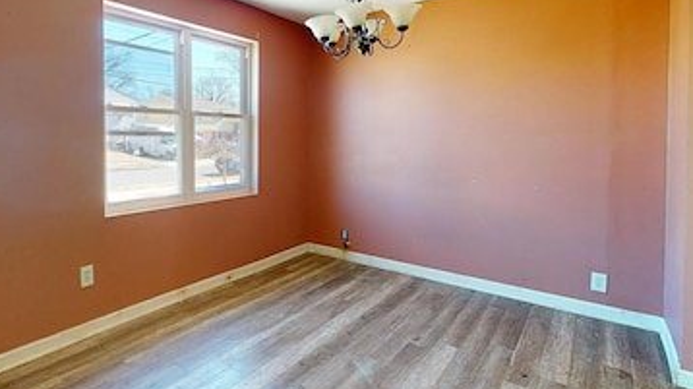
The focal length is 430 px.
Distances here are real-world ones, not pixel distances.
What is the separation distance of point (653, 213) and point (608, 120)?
0.66 meters

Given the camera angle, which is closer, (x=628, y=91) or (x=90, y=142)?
(x=90, y=142)

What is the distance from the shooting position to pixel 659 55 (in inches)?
125

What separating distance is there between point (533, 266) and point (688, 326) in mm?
1140

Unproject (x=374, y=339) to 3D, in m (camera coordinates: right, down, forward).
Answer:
(0.11, 0.89, 2.94)

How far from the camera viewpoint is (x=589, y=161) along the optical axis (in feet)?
11.5

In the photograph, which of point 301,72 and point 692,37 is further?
point 301,72

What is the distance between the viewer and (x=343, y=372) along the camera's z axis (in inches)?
99.8

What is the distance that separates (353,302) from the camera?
3496 mm

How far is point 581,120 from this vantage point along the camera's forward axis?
347 cm

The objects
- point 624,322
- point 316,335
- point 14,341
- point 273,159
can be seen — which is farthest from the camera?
point 273,159

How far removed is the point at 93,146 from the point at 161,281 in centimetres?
114

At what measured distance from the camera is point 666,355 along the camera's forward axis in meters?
3.08

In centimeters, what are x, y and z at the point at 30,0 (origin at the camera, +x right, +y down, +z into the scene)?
(-179, -109, 199)

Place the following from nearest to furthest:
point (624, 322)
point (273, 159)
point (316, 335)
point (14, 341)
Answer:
point (14, 341) → point (316, 335) → point (624, 322) → point (273, 159)

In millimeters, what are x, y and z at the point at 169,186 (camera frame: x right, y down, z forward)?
(-1416, -59, 3164)

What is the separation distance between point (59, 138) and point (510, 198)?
10.9ft

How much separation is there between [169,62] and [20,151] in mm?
1328

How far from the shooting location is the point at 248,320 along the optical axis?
3018 millimetres

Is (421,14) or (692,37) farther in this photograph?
(421,14)

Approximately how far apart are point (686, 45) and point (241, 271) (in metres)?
3.30

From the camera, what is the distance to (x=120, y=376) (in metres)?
2.23

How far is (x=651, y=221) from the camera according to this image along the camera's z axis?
3.36 metres
